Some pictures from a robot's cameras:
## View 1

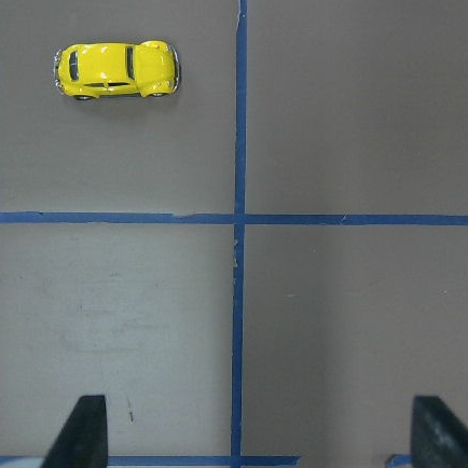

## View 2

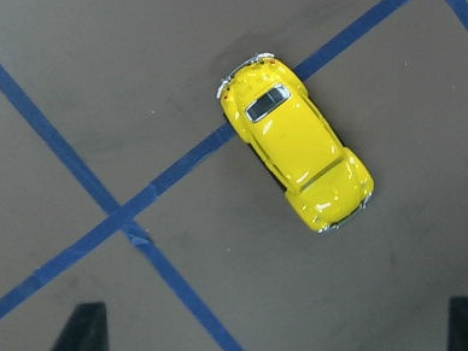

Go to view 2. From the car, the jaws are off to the left as seen in the photo.
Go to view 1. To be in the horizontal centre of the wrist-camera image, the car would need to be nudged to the right.
